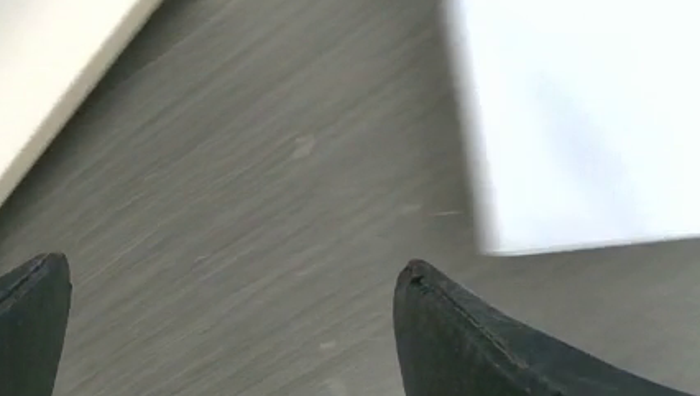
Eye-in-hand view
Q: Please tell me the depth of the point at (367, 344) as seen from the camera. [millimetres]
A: 385 millimetres
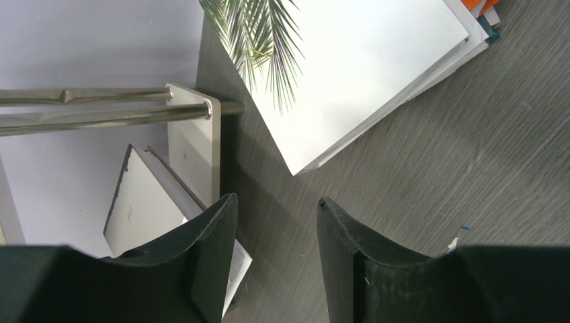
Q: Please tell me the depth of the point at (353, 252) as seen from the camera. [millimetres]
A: 75 millimetres
